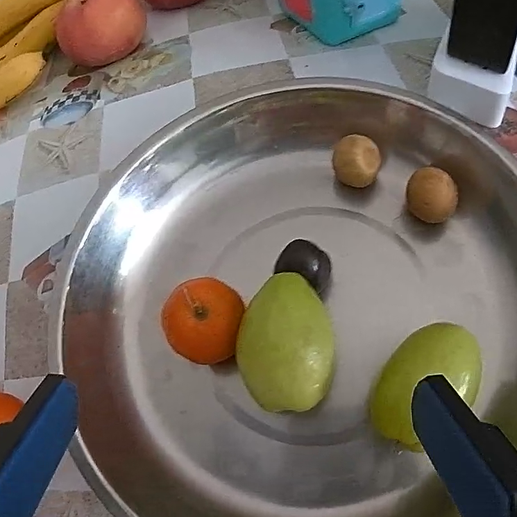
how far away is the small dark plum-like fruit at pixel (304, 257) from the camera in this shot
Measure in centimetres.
17.7cm, roughly.
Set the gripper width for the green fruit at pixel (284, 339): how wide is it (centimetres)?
Roughly 3.7cm.
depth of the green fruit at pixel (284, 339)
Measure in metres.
Close to 0.153m.
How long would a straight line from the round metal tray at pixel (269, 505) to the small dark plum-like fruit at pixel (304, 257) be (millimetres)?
That's roughly 107mm.
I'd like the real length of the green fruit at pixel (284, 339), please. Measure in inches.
It measures roughly 2.1in.
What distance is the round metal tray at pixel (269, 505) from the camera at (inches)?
Estimated at 6.2in.
